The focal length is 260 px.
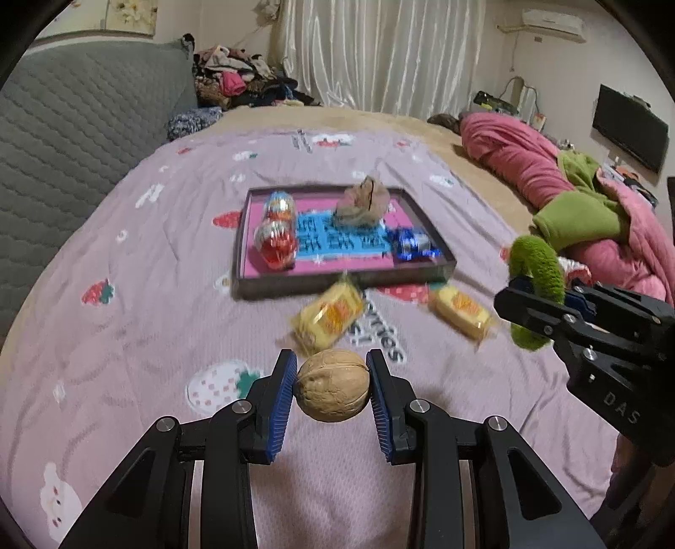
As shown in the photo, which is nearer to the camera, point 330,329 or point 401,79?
point 330,329

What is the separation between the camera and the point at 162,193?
462mm

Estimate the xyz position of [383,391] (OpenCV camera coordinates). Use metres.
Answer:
(0.018, 0.037, 0.090)

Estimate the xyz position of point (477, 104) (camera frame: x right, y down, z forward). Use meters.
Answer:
(1.723, -2.222, 2.174)

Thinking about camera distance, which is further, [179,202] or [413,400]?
[179,202]

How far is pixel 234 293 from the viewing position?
315 millimetres

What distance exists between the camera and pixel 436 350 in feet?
0.896

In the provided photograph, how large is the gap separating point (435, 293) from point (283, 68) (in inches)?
99.27

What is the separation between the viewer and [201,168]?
1.790 ft

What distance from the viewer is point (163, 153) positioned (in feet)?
2.070

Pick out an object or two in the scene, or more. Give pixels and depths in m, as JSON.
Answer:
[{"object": "dark tray", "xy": [249, 292], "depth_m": 0.312}, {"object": "tan walnut", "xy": [332, 391], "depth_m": 0.096}, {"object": "blue wrapped candy", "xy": [411, 245], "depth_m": 0.372}]

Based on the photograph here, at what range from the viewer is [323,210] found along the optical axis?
0.456 metres

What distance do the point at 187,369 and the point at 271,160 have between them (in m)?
0.543

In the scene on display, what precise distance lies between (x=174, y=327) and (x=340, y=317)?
19.4 centimetres

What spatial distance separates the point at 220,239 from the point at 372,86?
2.576 meters

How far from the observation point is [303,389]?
0.101 metres

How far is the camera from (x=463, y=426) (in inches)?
2.80

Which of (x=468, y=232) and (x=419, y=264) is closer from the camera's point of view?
(x=419, y=264)
